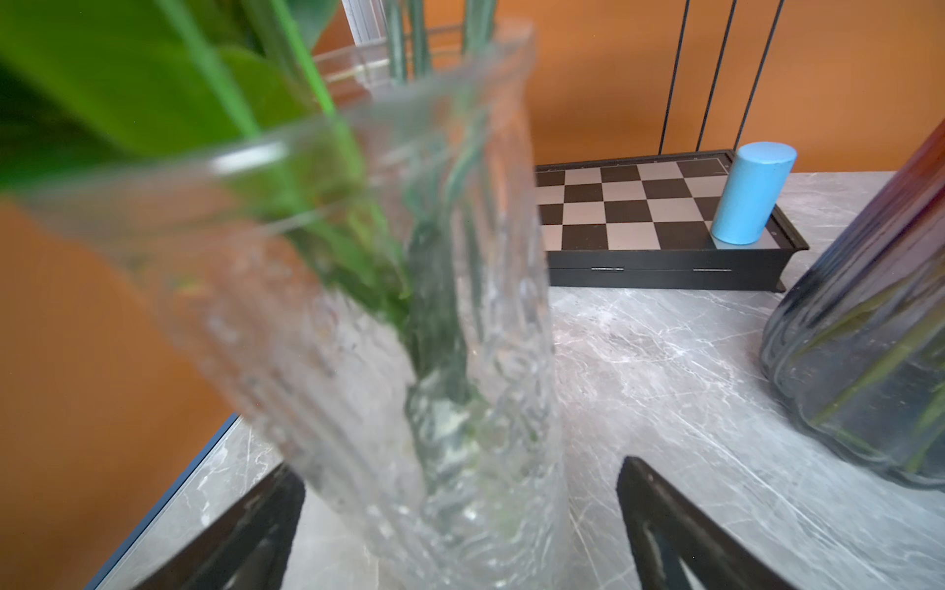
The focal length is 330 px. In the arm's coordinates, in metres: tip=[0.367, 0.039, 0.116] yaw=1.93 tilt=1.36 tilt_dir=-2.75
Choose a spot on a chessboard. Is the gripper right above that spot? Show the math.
Chessboard: pixel (640, 204)
Spot straight below the gripper: (495, 576)
Gap right in the image ≈ 0.151 m
Gap up in the image ≈ 0.231 m
Image right, in the arm's axes = (cos(yaw), sin(yaw)) = (cos(1.93), sin(1.93)) = (-0.352, 0.936)
Image up, in the arm's axes = (-sin(yaw), cos(yaw)) = (-0.936, -0.352)
Move = gap right × image right + gap up × image up = 0.151 × (-0.352, 0.936) + 0.231 × (-0.936, -0.352) = (-0.269, 0.060) m
New position = tip + move = (0.367, 0.039) + (-0.269, 0.060) = (0.098, 0.099) m
Distance to move = √((-0.269)² + 0.060²) = 0.276 m
Lined up (within 0.02 m)? 0.276 ≥ 0.02, so no
